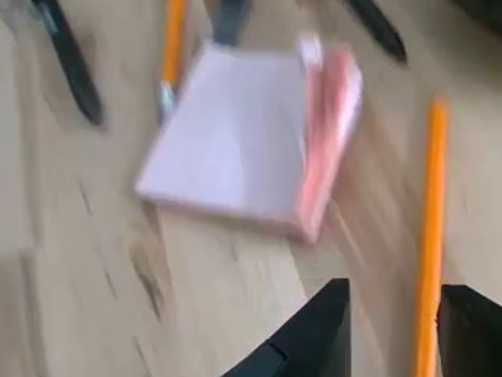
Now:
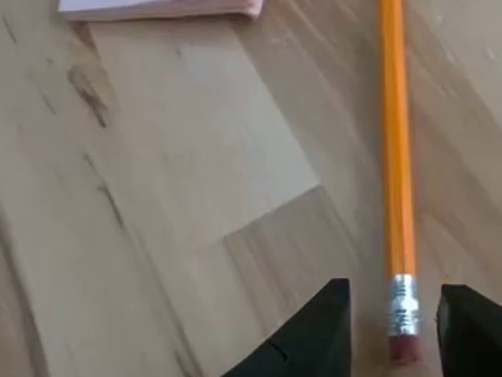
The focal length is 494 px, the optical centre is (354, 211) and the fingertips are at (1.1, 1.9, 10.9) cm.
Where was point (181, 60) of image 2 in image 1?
[237, 262]
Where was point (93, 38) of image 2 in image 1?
[160, 224]
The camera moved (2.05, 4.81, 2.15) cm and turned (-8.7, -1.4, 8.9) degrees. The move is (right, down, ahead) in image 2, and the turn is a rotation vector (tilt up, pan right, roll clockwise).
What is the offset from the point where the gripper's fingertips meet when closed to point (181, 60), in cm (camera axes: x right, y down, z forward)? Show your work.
In image 1: (237, 262)
Lens distortion: small
Without the rotation = (237, 262) rotated by (8.7, 1.4, -8.9) degrees = (254, 203)
Parallax in y = 203 − 60 = 143 px
Pixels from centre = 203 − 211 = -8 px
Depth = (focal length × move down − pixels from centre × move ahead) ÷ parallax = (494 × 4.81 − (-8) × 2.15) ÷ 143 = (2376.14 − (-17.2)) ÷ 143 = 2393.34 ÷ 143 = 16.7 cm
Right of the camera = (x − centre x) × depth ÷ focal length = (181 − 354) × 16.7 ÷ 494 = -5.8 cm
Down from the camera = (y − centre y) × depth ÷ focal length = (60 − 211) × 16.7 ÷ 494 = -5.1 cm
From the fingertips = (right, down, depth) − fingertips = (-5.8, -5.1, 16.7) − (1.1, 1.9, 10.9) = (-6.9, -7.0, 5.8) cm
Between the fingers? no
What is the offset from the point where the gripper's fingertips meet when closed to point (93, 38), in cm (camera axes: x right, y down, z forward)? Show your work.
In image 1: (160, 224)
Lens distortion: small
Without the rotation = (160, 224) rotated by (8.7, 1.4, -8.9) degrees = (172, 178)
Parallax in y = 178 − 38 = 140 px
Pixels from centre = 178 − 211 = -33 px
Depth = (focal length × move down − pixels from centre × move ahead) ÷ parallax = (494 × 4.81 − (-33) × 2.15) ÷ 140 = (2376.14 − (-70.95)) ÷ 140 = 2447.09 ÷ 140 = 17.5 cm
Right of the camera ≈ -9.4 cm
Down from the camera ≈ -6.2 cm
From the fingertips = (right, down, depth) − fingertips = (-9.4, -6.2, 17.5) − (1.1, 1.9, 10.9) = (-10.5, -8.1, 6.6) cm
Between the fingers? no
